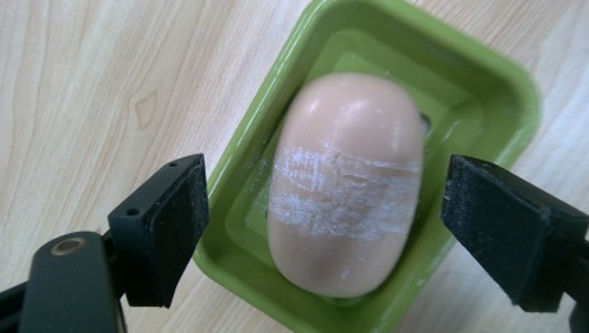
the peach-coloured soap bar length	85 millimeters
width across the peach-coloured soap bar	54 millimeters
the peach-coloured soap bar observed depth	106 millimeters
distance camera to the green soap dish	110 millimeters
